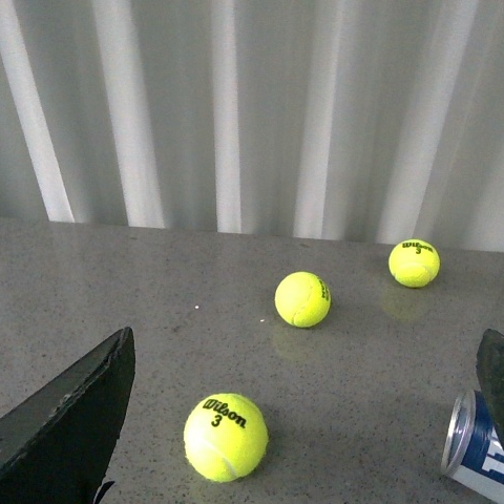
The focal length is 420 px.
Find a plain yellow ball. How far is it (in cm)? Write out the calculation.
Location: (415, 257)
Edges: (390, 255), (437, 271)
Size in the image = √((437 − 390)² + (271 − 255)²) = 50 px
Actual size ≈ 6.8 cm
Distance = focal length × actual size / size in the image = 420 × 6.8 / 50 = 57.1 cm
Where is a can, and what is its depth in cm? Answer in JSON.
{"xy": [461, 462], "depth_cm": 30.6}
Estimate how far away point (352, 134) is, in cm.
62.8
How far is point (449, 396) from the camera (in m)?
0.440
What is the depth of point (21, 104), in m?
0.618
